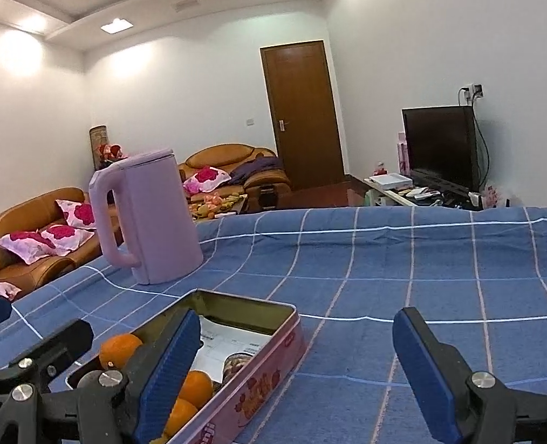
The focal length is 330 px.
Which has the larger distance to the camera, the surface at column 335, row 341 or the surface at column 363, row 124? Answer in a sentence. The surface at column 363, row 124 is the more distant one.
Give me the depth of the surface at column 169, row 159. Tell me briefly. Close to 53.5 cm.
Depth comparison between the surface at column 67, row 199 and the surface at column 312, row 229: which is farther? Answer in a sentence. The surface at column 67, row 199, it's more distant.
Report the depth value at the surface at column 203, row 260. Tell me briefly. Looks like 59.8 cm.
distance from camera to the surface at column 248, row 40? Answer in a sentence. I'd estimate 403.3 cm.
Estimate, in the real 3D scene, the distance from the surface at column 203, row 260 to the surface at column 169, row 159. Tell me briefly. About 19.2 cm.
